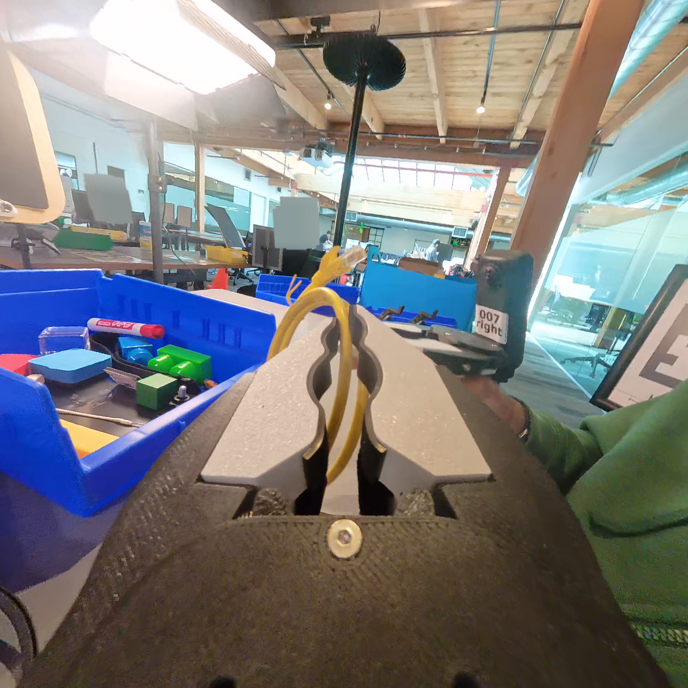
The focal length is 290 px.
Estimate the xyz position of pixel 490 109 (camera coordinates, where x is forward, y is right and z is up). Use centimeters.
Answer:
(442.3, 223.8, 359.9)

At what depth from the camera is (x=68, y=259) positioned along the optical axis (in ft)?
4.86

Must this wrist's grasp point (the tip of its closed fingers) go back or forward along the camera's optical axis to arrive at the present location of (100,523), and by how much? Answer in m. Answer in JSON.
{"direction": "forward", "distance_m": 0.030}

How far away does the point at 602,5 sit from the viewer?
47.72 inches

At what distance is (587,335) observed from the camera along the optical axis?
159.91 inches

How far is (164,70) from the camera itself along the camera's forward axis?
23.18 inches

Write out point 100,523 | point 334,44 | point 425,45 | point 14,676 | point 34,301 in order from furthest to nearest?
1. point 425,45
2. point 334,44
3. point 34,301
4. point 100,523
5. point 14,676

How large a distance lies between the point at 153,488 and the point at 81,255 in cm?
217.7

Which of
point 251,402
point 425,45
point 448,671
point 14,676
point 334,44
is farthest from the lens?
point 425,45

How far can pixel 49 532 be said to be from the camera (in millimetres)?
172

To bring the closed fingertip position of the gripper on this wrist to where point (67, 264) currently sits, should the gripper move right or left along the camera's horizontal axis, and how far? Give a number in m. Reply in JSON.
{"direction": "left", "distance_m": 1.333}

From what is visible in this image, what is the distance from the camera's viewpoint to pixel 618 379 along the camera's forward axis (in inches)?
23.59

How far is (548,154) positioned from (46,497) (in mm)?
1975

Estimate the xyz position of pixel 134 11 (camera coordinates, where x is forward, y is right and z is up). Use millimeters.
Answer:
(442, -320, 509)

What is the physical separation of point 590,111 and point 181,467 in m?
2.01

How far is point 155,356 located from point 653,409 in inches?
22.36

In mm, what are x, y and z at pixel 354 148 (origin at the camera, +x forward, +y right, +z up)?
(1503, 53, 1016)

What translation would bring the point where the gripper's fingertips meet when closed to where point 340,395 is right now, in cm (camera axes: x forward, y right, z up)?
(-1.7, -0.2, -4.1)

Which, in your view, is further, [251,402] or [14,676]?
[14,676]

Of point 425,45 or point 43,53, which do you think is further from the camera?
point 43,53

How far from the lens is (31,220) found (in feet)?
1.40

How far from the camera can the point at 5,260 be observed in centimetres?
128.2

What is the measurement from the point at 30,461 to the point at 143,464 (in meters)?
0.06

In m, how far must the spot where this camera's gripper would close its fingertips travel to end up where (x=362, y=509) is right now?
0.16

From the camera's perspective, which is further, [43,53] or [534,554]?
[43,53]

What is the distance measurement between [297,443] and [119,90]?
2.745ft

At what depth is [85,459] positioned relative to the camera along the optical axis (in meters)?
0.16
